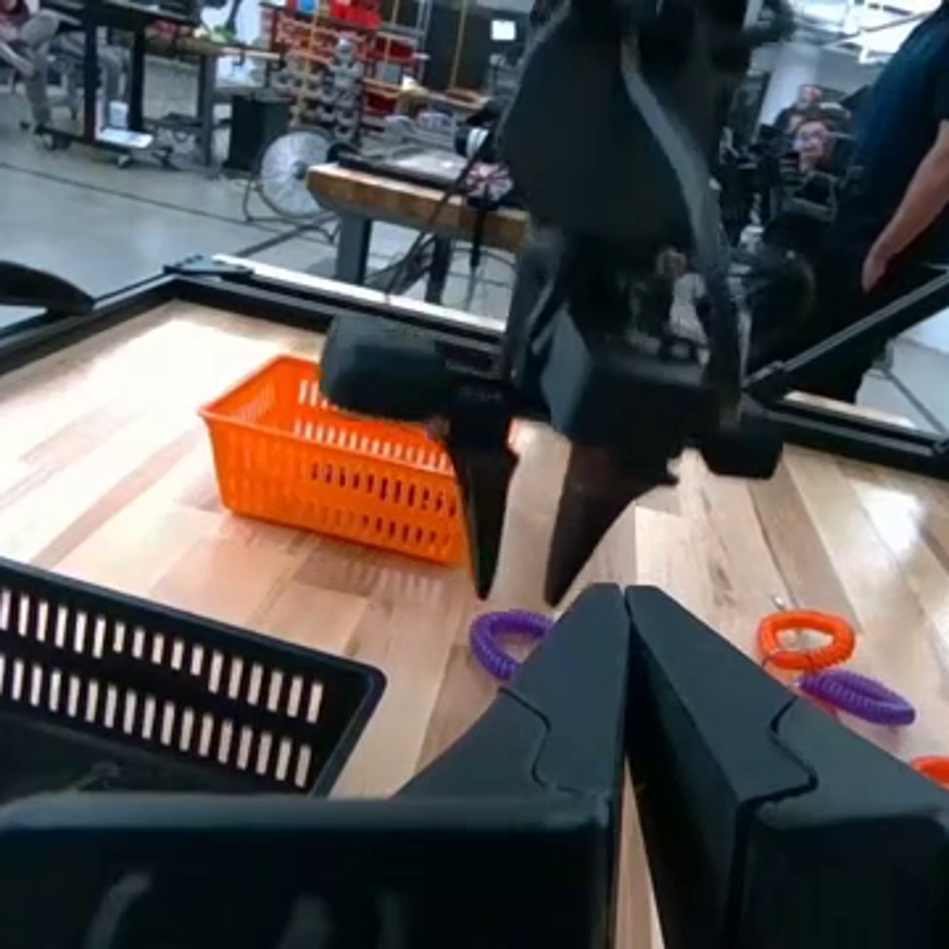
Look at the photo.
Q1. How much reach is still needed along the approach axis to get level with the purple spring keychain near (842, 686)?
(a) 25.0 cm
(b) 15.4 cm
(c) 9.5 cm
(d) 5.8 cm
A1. (a)

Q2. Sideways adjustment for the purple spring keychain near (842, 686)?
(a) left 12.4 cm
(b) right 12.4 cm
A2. (b)

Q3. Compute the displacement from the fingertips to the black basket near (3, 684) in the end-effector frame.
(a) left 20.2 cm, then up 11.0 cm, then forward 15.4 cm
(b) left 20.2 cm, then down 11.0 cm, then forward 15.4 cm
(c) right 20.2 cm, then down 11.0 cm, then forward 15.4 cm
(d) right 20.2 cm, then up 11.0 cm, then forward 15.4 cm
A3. (b)

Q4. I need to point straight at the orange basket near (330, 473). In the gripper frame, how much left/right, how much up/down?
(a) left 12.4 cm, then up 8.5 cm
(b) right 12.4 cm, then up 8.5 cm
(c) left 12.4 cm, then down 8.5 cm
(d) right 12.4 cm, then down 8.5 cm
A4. (c)

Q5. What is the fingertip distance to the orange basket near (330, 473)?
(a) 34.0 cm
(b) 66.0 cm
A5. (a)

